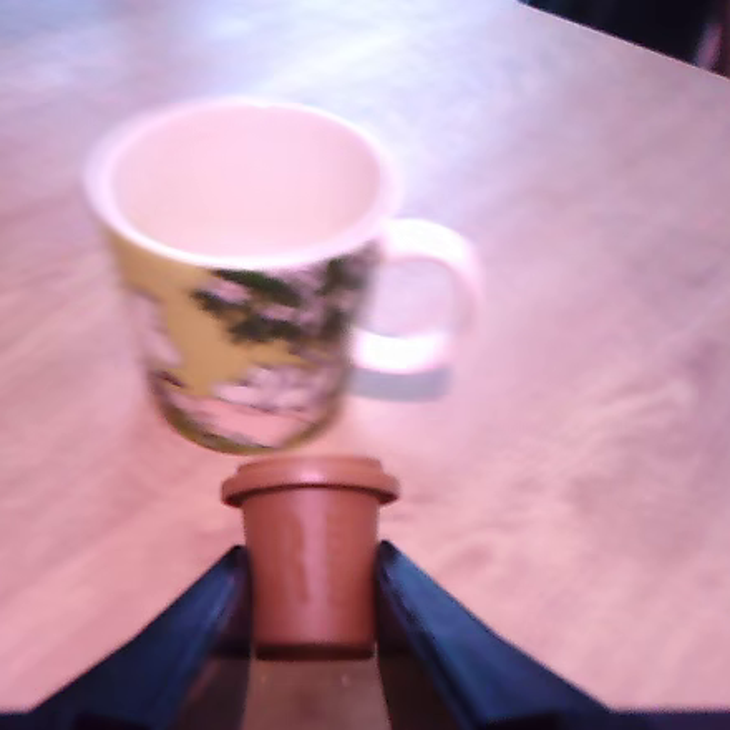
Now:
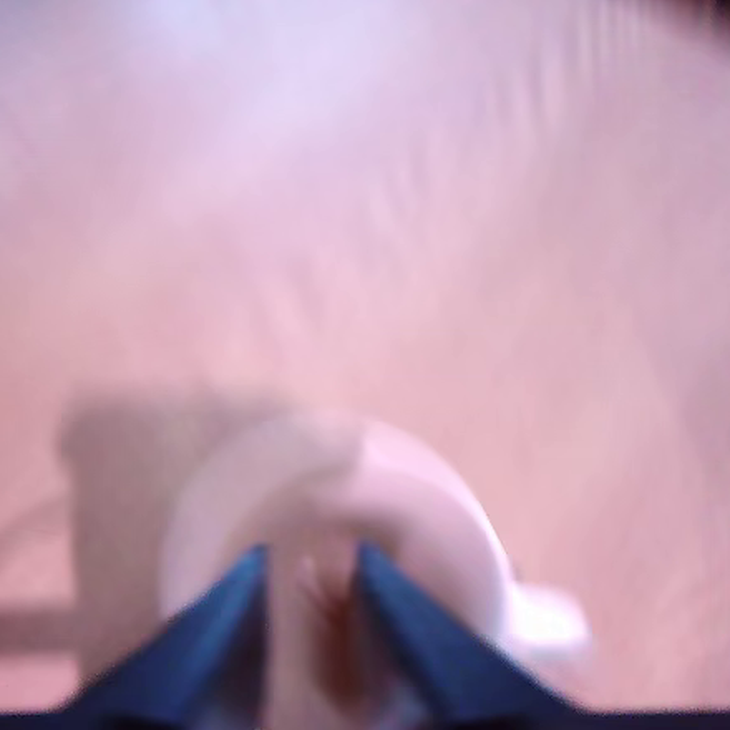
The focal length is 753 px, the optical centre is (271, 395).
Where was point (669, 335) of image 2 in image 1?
[606, 208]
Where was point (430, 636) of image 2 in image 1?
on the gripper
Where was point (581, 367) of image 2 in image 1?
[520, 220]
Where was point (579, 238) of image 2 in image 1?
[529, 145]
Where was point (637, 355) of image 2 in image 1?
[574, 217]
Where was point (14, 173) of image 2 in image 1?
[53, 79]
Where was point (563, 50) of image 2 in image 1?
[529, 43]
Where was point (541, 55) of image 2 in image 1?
[510, 44]
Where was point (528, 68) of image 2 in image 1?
[497, 51]
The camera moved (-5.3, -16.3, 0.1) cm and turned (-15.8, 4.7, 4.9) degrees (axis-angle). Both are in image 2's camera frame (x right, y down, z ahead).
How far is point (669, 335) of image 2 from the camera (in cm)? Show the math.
In image 1: (606, 208)
Lens distortion: small
Corrected for the turn = (606, 208) rotated by (15.8, -4.7, -4.9) degrees = (542, -53)
Shift in y = -53 - 335 = -388 px
Pixels from centre = -53 - 395 = -448 px
Depth = (focal length * move down - pixels from centre * move ahead) / shift = (753 * (-16.3) - (-448) * 0.1) / (-388) = (-12273.9 - (-44.8)) / (-388) = -12229.1 / (-388) = 31.5 cm
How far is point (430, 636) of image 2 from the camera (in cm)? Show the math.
In image 1: it moves with the camera, so can't triangulate
Depth by eye ~ 9.5 cm
